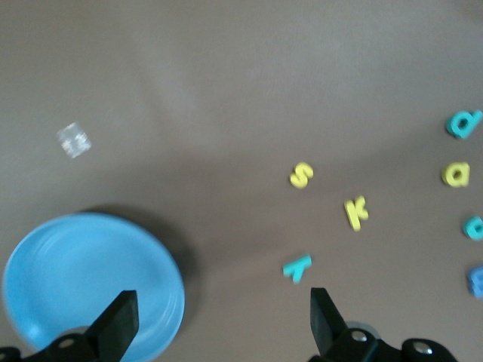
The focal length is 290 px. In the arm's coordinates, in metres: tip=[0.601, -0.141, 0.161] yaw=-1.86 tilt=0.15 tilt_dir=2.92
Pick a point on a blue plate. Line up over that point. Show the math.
Blue plate: at (69, 268)
Going straight down, the gripper lands at: (232, 204)
Gap right in the image ≈ -0.191 m
Gap up in the image ≈ -0.070 m
Image right, in the arm's axes = (cos(yaw), sin(yaw)) = (cos(-1.86), sin(-1.86)) = (-0.285, -0.958)
Image up, in the arm's axes = (-sin(yaw), cos(yaw)) = (0.958, -0.285)
Move = gap right × image right + gap up × image up = -0.191 × (-0.285, -0.958) + (-0.070) × (0.958, -0.285) = (-0.013, 0.203) m
Target = tip + move = (0.601, -0.141) + (-0.013, 0.203) = (0.588, 0.062) m
Distance to move = √((-0.013)² + 0.203²) = 0.203 m
Lined up already (within 0.02 m)? 0.203 ≥ 0.02, so no
